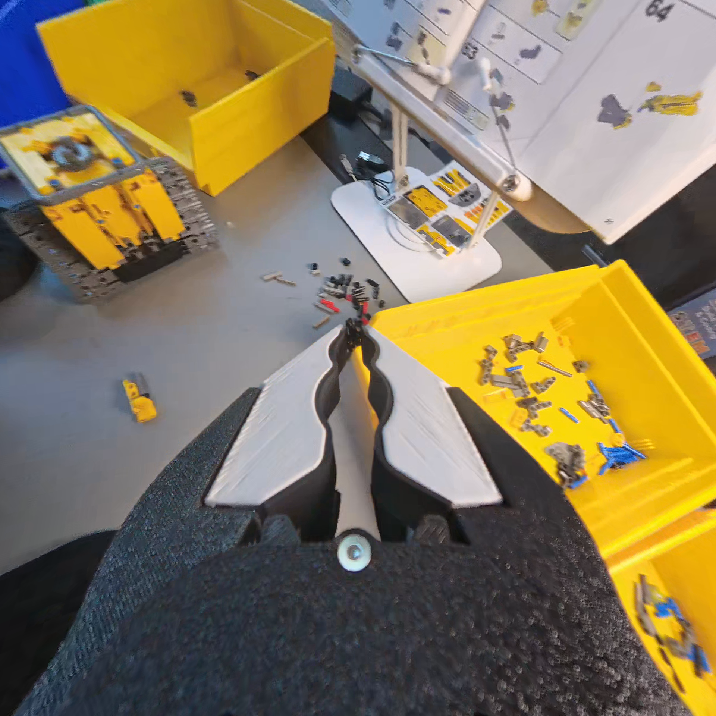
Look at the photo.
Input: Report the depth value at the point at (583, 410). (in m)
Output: Depth: 0.351 metres.
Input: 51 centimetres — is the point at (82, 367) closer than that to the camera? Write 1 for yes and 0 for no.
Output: 1
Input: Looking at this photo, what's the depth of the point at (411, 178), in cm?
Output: 46.2 centimetres.
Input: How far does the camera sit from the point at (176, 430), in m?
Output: It's about 0.287 metres away.
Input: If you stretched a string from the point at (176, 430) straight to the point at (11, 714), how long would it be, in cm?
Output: I'd say 18.9 centimetres.
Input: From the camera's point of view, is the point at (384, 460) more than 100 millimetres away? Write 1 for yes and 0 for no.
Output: 0
